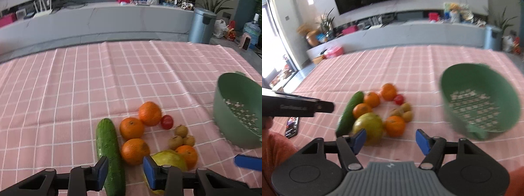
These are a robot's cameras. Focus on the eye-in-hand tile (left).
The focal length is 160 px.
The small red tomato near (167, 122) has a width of 3 centimeters.
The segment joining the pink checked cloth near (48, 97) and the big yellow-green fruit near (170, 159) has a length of 31 centimeters.
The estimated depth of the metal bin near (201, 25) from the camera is 129 centimeters.
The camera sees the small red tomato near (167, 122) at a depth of 31 centimeters.
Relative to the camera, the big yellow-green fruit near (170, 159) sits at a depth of 21 centimeters.
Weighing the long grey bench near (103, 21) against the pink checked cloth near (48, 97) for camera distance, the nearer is the pink checked cloth.
